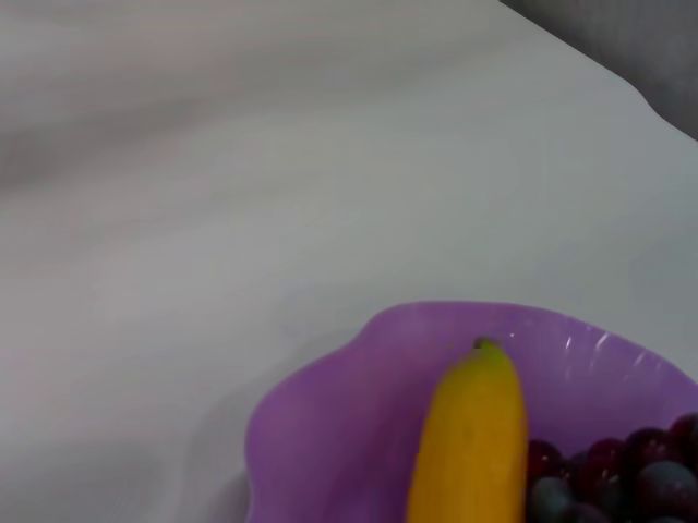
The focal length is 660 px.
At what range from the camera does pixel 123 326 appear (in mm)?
302

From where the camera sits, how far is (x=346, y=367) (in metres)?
0.25

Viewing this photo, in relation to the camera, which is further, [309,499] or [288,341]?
[288,341]

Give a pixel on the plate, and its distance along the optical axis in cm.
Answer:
(338, 424), 24.9 cm

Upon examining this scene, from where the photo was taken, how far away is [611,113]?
0.55m

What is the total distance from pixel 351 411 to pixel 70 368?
12.3 cm

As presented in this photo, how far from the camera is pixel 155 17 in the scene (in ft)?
1.69

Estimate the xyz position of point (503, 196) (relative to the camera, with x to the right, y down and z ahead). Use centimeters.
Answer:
(9.7, -4.4, 43.7)

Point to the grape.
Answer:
(611, 479)

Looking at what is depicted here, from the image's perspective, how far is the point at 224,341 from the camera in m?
0.31

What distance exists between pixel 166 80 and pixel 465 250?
23.6cm

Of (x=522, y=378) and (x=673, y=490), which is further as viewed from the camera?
(x=522, y=378)

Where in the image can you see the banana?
(469, 447)

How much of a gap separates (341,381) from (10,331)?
0.490 ft

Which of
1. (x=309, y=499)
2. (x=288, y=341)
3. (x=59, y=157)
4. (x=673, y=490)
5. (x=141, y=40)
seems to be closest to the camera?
(x=673, y=490)

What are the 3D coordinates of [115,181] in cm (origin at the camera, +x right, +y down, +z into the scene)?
(-13.4, -4.6, 37.0)

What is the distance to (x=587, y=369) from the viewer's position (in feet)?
0.92

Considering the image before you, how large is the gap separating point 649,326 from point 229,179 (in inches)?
10.08

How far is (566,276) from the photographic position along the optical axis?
0.39 metres

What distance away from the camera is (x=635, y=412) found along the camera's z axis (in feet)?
0.89
